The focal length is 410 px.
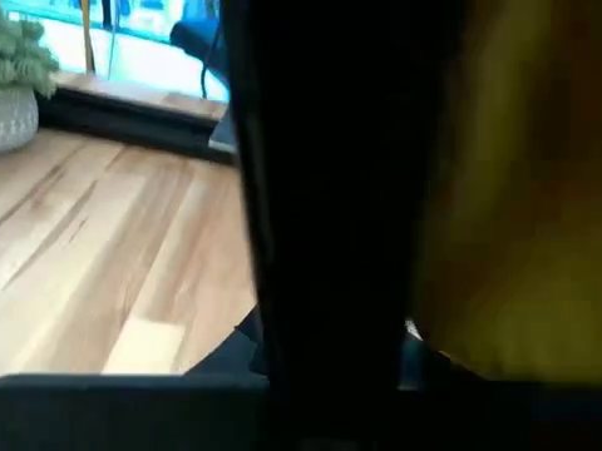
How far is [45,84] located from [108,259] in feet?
0.56

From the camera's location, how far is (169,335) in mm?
263

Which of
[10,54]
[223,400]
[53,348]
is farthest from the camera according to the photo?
[10,54]

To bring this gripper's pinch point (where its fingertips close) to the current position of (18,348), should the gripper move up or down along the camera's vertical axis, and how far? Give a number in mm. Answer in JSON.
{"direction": "down", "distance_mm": 54}

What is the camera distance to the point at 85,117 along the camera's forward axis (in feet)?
1.36

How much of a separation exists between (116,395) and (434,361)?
0.164ft

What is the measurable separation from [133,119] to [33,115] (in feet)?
0.32

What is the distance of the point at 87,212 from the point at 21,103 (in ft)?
0.39

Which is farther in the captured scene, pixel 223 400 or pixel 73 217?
pixel 73 217

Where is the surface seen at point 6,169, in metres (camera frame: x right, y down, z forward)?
(-0.268, -0.051, 0.350)

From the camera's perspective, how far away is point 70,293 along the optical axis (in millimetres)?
267

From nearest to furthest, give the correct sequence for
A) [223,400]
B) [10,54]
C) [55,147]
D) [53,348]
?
[223,400], [53,348], [10,54], [55,147]

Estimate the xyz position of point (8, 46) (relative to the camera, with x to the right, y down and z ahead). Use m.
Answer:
(-0.232, -0.142, 0.304)

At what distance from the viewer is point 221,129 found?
17.17 inches

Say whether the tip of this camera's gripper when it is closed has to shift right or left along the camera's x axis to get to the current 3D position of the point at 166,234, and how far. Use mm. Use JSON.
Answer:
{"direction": "left", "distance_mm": 116}

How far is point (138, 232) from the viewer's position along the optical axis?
1.072ft

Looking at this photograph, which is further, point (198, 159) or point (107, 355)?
point (198, 159)

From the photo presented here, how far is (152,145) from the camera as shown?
1.373 ft

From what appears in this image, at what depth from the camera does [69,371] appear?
0.749ft

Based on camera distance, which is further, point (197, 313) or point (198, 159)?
point (198, 159)

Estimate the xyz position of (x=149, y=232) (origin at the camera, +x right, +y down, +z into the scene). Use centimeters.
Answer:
(-12.6, 0.6, 33.0)

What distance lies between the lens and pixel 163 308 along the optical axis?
0.28 metres

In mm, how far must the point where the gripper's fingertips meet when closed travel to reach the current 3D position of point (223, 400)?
77

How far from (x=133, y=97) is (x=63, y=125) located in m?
0.10

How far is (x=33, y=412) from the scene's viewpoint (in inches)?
1.30

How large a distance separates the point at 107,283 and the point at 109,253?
31mm

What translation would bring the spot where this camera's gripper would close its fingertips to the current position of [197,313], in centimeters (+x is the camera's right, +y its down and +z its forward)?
(-7.6, 4.2, 17.1)
